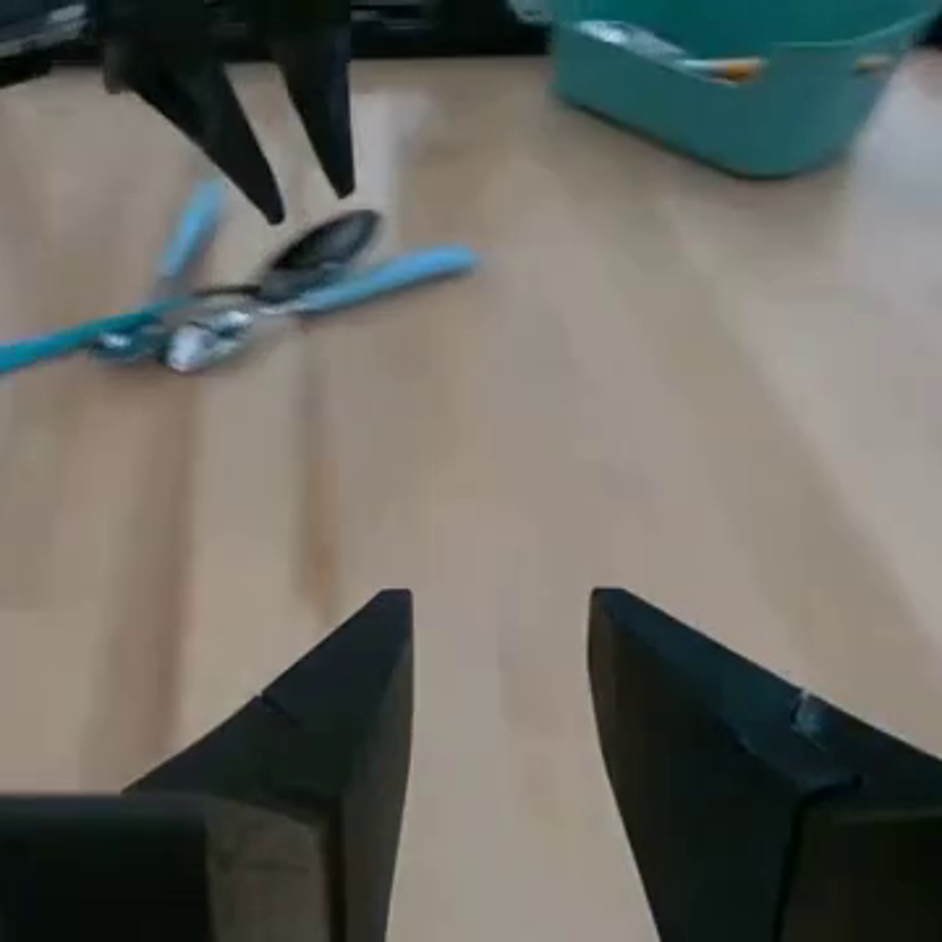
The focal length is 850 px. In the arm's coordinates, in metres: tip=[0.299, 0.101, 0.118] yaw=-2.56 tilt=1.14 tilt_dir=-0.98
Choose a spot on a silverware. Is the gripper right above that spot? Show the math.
Silverware: at (208, 325)
Going straight down, the gripper lands at: (474, 933)
Error right in the picture ≈ -0.104 m
Error up in the picture ≈ 0.236 m
Picture right, in the arm's axes = (cos(yaw), sin(yaw)) = (cos(-2.56), sin(-2.56)) = (-0.836, -0.549)
Picture up, in the arm's axes = (-sin(yaw), cos(yaw)) = (0.549, -0.836)
Move = error right × picture right + error up × picture up = -0.104 × (-0.836, -0.549) + 0.236 × (0.549, -0.836) = (0.217, -0.140) m
Goal = tip + move = (0.299, 0.101) + (0.217, -0.140) = (0.516, -0.039) m
Distance to move = √(0.217² + (-0.140)²) = 0.258 m
Lined up (within 0.02 m)? 0.258 ≥ 0.02, so no
